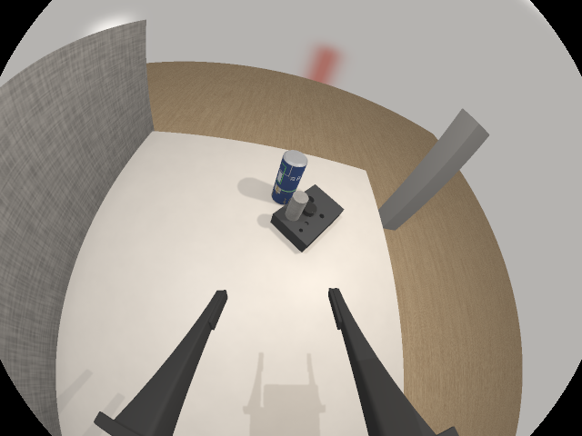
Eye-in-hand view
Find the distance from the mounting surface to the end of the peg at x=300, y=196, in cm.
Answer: 6 centimeters
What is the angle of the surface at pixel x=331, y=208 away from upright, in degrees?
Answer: 90°
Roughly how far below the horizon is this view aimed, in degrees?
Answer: 53°
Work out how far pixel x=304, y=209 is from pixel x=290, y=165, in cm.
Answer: 10 centimeters
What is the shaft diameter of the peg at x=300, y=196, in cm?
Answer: 3 centimeters
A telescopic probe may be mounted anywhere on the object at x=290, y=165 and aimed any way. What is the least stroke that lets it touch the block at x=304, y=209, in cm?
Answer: 1 centimeter
